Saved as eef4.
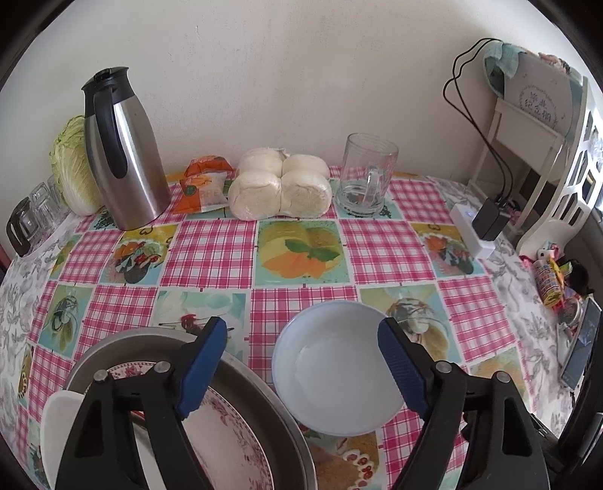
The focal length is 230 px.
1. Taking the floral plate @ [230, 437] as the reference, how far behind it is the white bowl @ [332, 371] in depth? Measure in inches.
2.1
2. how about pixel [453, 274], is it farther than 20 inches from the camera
No.
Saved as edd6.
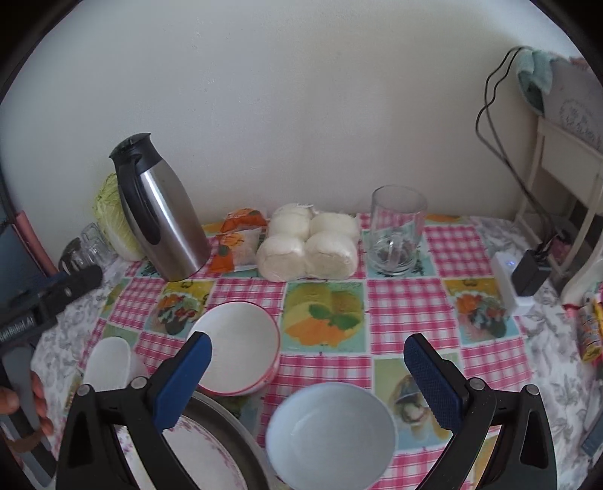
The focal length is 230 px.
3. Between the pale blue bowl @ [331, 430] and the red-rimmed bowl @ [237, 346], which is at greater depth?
red-rimmed bowl
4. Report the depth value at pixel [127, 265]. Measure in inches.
18.2
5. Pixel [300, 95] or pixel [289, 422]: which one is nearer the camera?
pixel [289, 422]
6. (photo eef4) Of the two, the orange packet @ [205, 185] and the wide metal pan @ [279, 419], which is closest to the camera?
wide metal pan
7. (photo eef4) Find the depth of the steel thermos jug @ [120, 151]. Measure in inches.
7.9
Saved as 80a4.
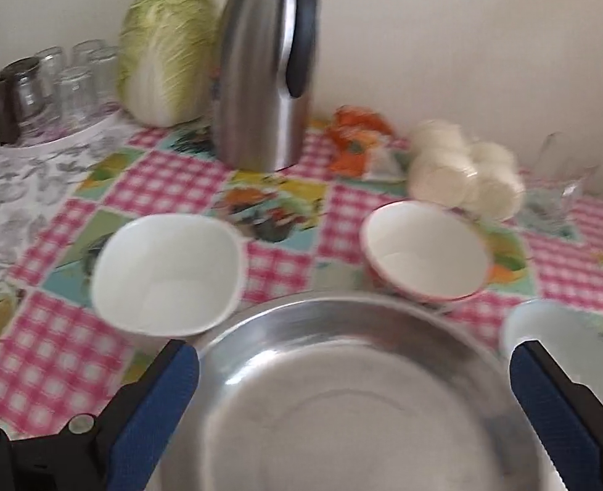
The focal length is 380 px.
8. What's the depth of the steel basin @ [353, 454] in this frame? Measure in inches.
8.2
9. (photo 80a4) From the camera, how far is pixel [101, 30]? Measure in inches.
21.6
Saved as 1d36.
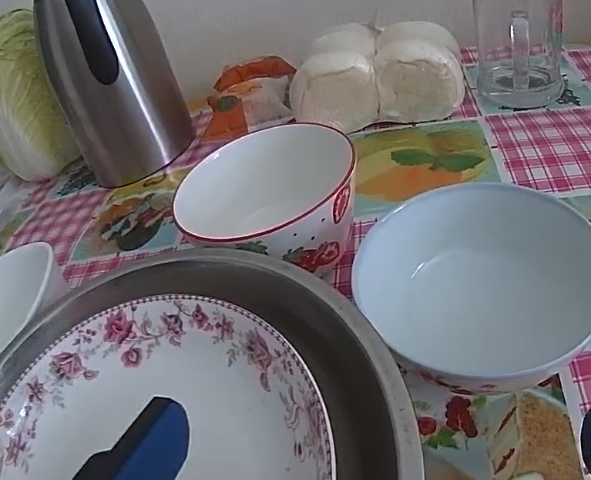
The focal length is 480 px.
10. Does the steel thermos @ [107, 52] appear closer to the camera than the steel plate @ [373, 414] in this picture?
No.
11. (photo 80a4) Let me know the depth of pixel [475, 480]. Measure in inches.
7.7
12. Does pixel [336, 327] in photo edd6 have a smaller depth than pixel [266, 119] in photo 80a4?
Yes.
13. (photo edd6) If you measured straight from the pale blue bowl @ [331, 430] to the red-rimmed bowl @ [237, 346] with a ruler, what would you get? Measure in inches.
5.8
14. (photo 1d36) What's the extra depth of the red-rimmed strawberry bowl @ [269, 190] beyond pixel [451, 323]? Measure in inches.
4.5
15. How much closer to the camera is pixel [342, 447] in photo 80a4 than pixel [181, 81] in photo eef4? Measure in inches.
3.9
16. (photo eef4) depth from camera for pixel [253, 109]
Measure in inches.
15.4
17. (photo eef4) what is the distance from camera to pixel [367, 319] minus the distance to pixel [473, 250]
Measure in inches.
-4.8
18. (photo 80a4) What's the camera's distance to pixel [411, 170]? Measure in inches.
16.4
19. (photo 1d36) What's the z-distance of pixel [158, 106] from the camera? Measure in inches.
18.0
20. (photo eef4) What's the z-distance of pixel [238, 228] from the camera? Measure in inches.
12.8
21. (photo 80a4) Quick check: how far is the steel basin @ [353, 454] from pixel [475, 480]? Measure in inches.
3.4
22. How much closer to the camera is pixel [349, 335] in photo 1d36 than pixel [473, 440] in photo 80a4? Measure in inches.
1.3
